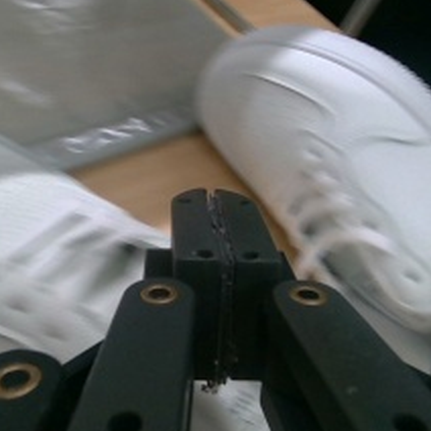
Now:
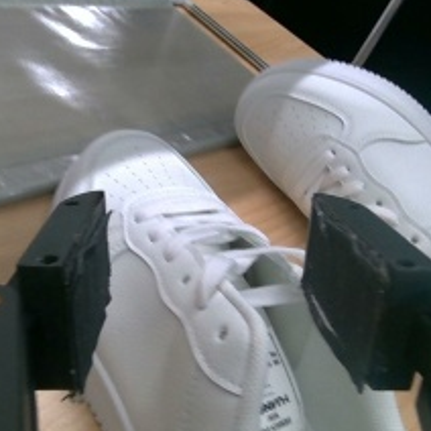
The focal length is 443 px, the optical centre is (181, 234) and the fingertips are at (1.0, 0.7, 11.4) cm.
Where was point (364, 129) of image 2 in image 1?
[355, 124]
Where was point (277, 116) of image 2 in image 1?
[247, 103]
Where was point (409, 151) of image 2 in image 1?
[411, 155]
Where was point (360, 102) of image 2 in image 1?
[352, 88]
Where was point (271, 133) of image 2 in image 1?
[240, 123]
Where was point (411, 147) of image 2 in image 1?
[414, 149]
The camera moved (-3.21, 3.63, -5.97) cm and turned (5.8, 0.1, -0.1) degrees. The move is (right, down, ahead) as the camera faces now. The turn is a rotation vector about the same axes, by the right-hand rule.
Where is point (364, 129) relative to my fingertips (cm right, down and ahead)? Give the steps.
Match in image 1: (355, 124)
Lens distortion: small
With the camera's turn undone = (355, 124) rotated by (-5.8, -0.1, 0.1) degrees = (351, 171)
Shift in y = 171 - 129 = 42 px
Pixels from centre = 171 - 234 = -63 px
Depth = (focal length × move down - pixels from centre × move ahead) / shift = (443 × 3.63 - (-63) × (-5.97)) / 42 = (1608.09 - 376.11) / 42 = 1231.98 / 42 = 29.3 cm
Right of the camera = (x - centre x) × depth / focal length = (364 - 181) × 29.3 / 443 = 12.1 cm
Down from the camera = (y - centre y) × depth / focal length = (129 - 234) × 29.3 / 443 = -6.9 cm
Offset = (right, down, depth) - fingertips = (12.1, -6.9, 29.3) - (1.0, 0.7, 11.4) = (11.1, -7.6, 17.9) cm
If I closed now, would that point be between the fingertips? no
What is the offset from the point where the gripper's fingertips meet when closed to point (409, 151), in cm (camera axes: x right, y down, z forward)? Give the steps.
Match in image 1: (411, 155)
Lens distortion: small
With the camera's turn undone = (411, 155) rotated by (-5.8, -0.1, 0.1) degrees = (407, 201)
Shift in y = 201 - 151 = 50 px
Pixels from centre = 201 - 234 = -33 px
Depth = (focal length × move down - pixels from centre × move ahead) / shift = (443 × 3.63 - (-33) × (-5.97)) / 50 = (1608.09 - 197.01) / 50 = 1411.08 / 50 = 28.2 cm
Right of the camera ≈ 14.7 cm
Down from the camera ≈ -5.3 cm
Offset = (right, down, depth) - fingertips = (14.7, -5.3, 28.2) - (1.0, 0.7, 11.4) = (13.7, -6.0, 16.8) cm
If I closed now, would that point be between the fingertips? no
